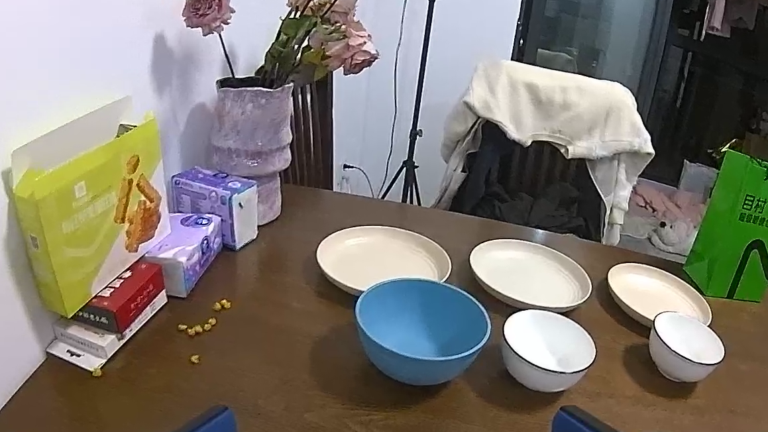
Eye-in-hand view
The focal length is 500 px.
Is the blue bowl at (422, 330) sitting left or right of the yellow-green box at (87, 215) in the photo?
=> right
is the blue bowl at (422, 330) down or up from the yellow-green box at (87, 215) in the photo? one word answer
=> down
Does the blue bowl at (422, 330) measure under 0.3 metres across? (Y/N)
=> Y
